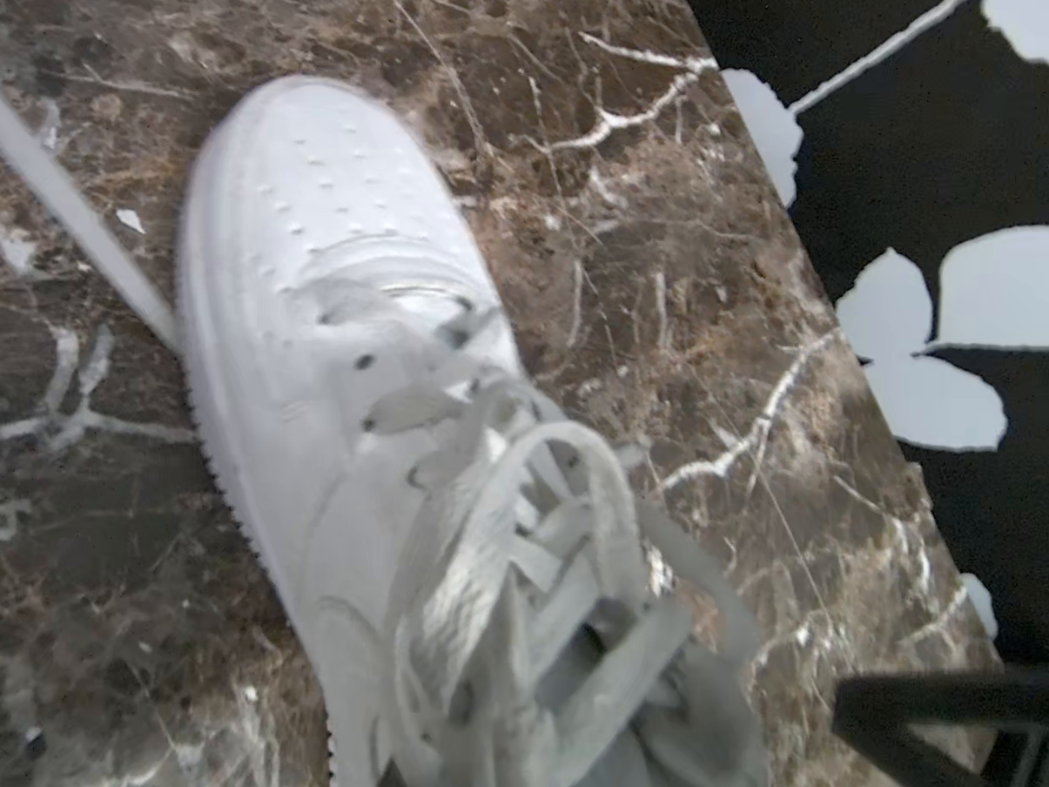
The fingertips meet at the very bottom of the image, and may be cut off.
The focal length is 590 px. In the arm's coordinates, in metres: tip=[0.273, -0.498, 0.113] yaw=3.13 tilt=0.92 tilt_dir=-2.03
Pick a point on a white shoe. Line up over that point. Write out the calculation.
White shoe: pixel (295, 264)
Where the gripper would land: (307, 713)
Error right in the picture ≈ -0.025 m
Error up in the picture ≈ 0.107 m
Picture right, in the arm's axes = (cos(yaw), sin(yaw)) = (cos(3.13), sin(3.13)) = (-1.000, 0.012)
Picture up, in the arm's axes = (-sin(yaw), cos(yaw)) = (-0.012, -1.000)
Move = error right · picture right + error up · picture up = -0.025 · (-1.000, 0.012) + 0.107 · (-0.012, -1.000) = (0.024, -0.107) m
New position = tip + move = (0.273, -0.498) + (0.024, -0.107) = (0.297, -0.605) m
Length of the move = √(0.024² + (-0.107)²) = 0.110 m
Lined up already (within 0.02 m)? 0.110 ≥ 0.02, so no
